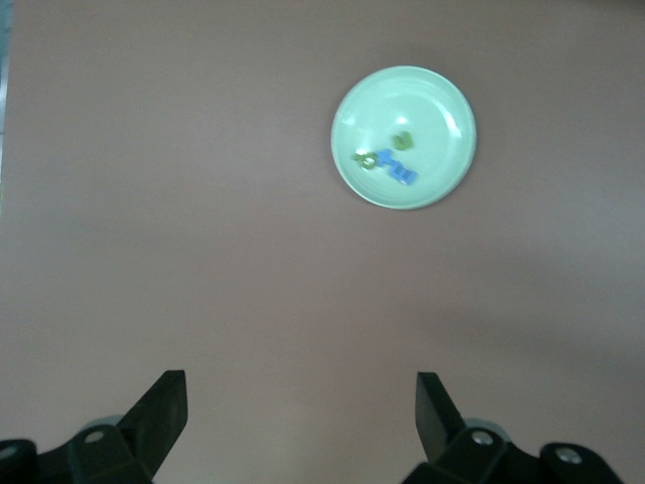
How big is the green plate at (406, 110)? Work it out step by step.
Actual size ≈ 20.3 cm
Opposite edges: (332, 138), (476, 138)
Size in pixels = 476 - 332 = 144 px
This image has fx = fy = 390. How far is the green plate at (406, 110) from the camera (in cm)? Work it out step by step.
Depth = focal length · actual size / size in pixels = 390 · 20.3 / 144 = 55.0 cm
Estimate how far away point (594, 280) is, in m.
0.558
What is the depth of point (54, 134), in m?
0.685
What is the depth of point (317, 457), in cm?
66.2
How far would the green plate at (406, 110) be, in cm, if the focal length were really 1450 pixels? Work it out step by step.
Depth = focal length · actual size / size in pixels = 1450 · 20.3 / 144 = 204.4 cm
